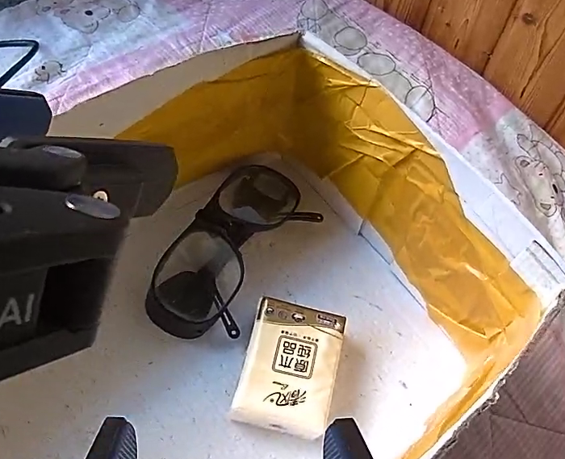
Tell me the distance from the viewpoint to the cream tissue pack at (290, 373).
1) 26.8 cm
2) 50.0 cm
1
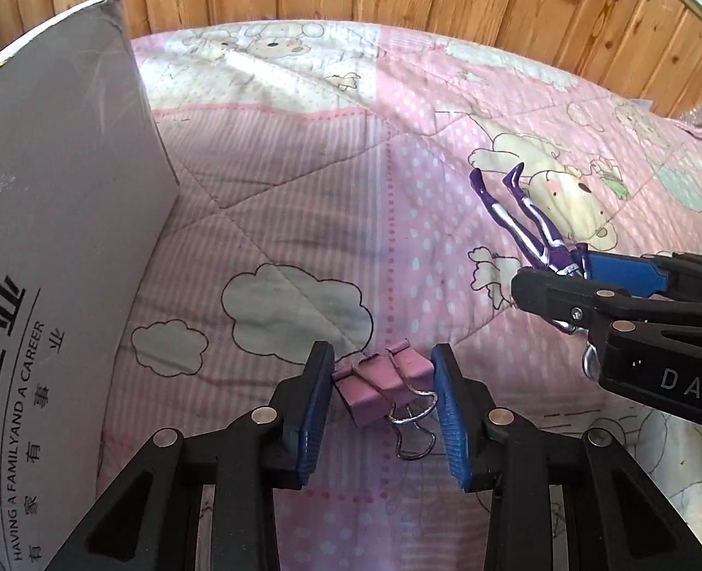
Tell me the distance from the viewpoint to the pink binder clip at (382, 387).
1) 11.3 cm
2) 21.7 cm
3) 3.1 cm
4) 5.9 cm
1
